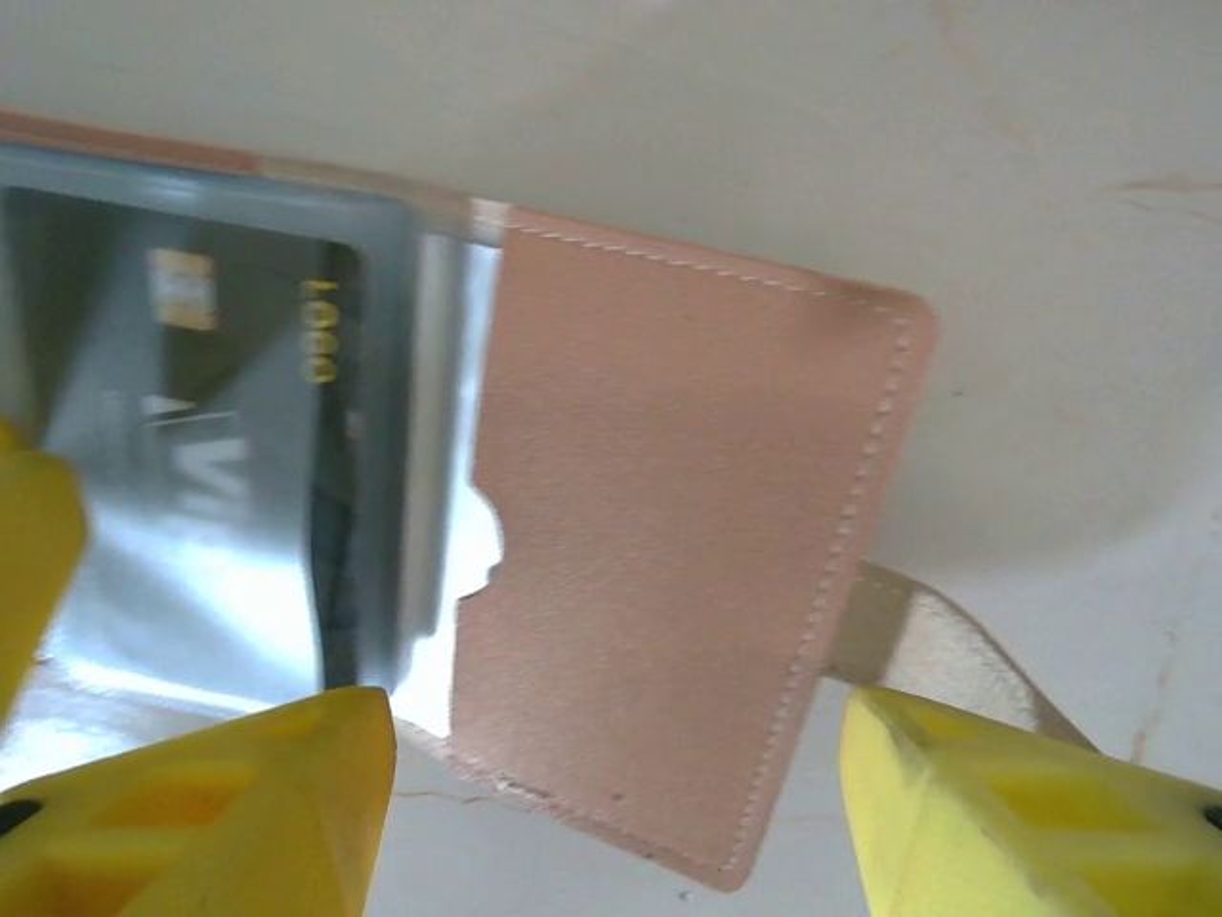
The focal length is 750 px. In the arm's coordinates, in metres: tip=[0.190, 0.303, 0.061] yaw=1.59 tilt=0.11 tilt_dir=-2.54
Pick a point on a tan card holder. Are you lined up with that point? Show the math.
Tan card holder: at (697, 411)
Spot straight below the gripper: (627, 609)
Error right in the image ≈ 0.010 m
Error up in the image ≈ 0.033 m
Image right, in the arm's axes = (cos(yaw), sin(yaw)) = (cos(1.59), sin(1.59)) = (-0.019, 1.000)
Image up, in the arm's axes = (-sin(yaw), cos(yaw)) = (-1.000, -0.019)
Move = error right × image right + error up × image up = 0.010 × (-0.019, 1.000) + 0.033 × (-1.000, -0.019) = (-0.033, 0.009) m
Target = tip + move = (0.190, 0.303) + (-0.033, 0.009) = (0.157, 0.312) m
Length of the move = √((-0.033)² + 0.009²) = 0.034 m
Lined up (within 0.02 m)? 0.034 ≥ 0.02, so no
